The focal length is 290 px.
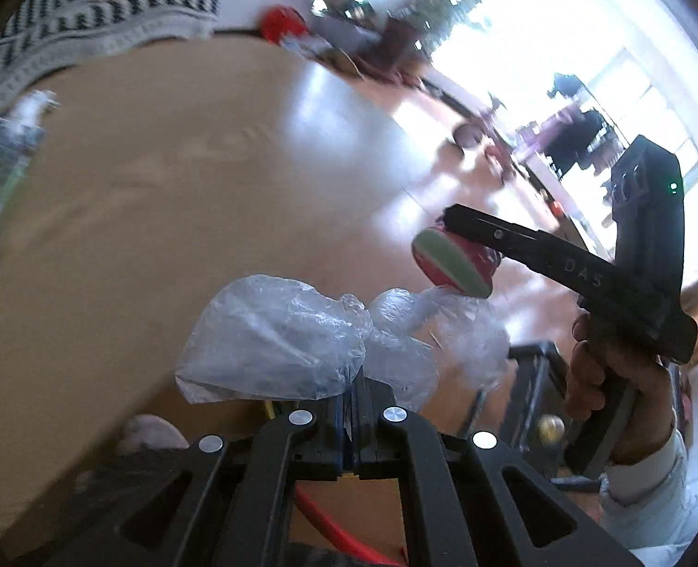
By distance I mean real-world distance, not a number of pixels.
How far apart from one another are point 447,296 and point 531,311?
154.0 centimetres

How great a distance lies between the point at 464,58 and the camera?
216.3 centimetres

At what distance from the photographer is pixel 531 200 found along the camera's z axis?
2382 millimetres

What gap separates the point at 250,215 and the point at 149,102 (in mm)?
212

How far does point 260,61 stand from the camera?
36.0cm

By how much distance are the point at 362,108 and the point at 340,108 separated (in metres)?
0.055

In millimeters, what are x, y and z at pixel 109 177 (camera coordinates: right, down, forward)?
(-194, -88, 160)

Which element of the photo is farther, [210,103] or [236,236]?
[210,103]

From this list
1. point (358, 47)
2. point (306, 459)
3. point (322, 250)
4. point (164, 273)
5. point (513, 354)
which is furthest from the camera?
point (358, 47)

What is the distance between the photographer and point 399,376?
128mm

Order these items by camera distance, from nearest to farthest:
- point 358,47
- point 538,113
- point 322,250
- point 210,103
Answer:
point 322,250 < point 210,103 < point 358,47 < point 538,113

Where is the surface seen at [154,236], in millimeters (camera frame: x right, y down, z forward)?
(-133, -33, 162)

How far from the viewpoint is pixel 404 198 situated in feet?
3.889

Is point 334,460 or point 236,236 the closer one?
point 334,460

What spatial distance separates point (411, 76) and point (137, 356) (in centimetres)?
298.4

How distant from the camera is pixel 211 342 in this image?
0.106m

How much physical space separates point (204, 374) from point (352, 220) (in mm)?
190

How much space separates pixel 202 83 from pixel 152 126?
123 millimetres

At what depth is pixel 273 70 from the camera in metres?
0.357

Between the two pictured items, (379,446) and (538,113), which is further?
(538,113)

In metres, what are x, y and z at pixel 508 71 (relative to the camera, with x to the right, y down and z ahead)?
(1.625, -2.161, 1.966)

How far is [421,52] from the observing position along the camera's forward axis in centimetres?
192.2

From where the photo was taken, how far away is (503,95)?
2.205 m
